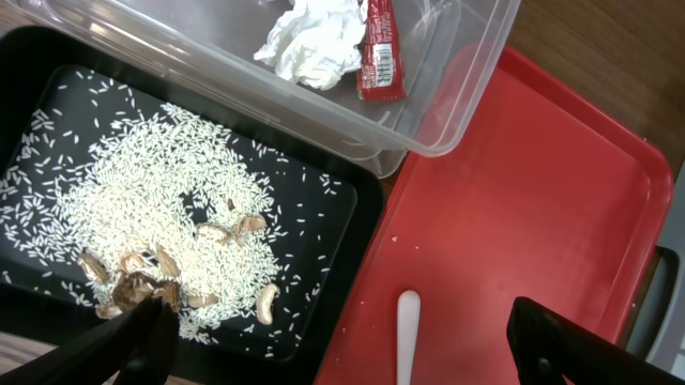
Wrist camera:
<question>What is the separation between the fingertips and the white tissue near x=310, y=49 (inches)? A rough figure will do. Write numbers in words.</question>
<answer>nine inches</answer>
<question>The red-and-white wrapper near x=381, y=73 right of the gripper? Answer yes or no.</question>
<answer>yes</answer>
